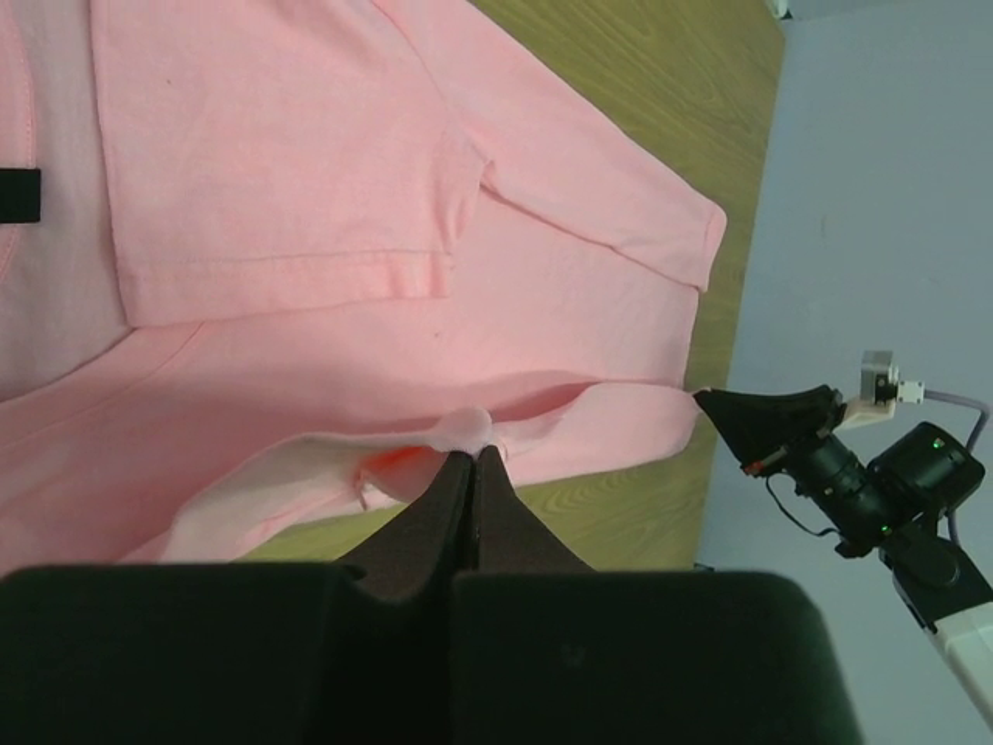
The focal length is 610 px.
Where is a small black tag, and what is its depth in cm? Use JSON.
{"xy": [19, 182], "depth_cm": 18.2}
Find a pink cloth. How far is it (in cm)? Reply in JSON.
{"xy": [481, 267], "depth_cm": 36.4}
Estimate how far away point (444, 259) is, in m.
0.33
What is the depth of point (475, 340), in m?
0.37
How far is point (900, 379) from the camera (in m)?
0.72
